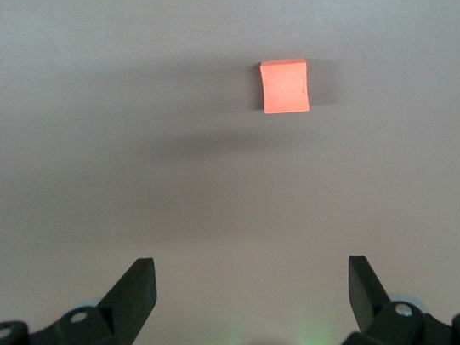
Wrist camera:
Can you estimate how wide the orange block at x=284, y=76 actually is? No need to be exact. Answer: Probably around 6cm.
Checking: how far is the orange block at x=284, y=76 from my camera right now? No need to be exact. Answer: 43cm or so.
